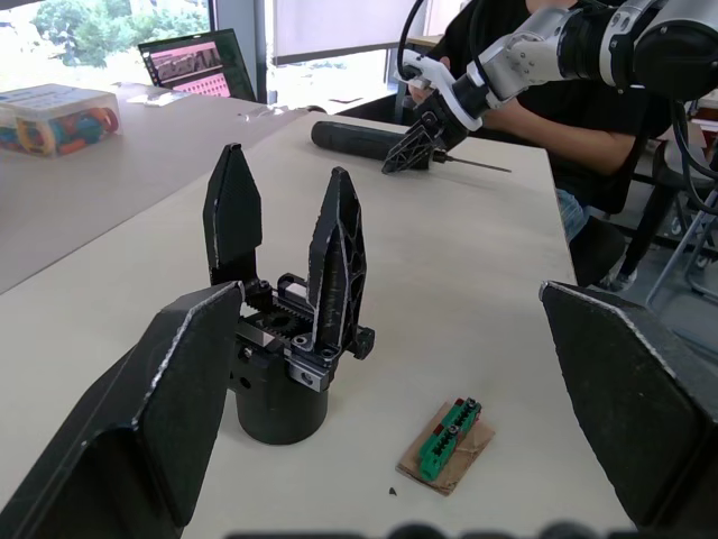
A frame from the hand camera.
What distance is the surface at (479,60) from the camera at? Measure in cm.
46 cm
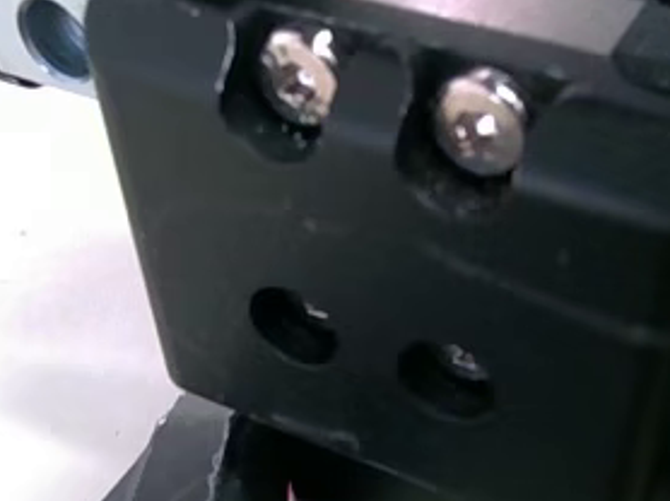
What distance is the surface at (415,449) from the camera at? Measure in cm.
6 cm
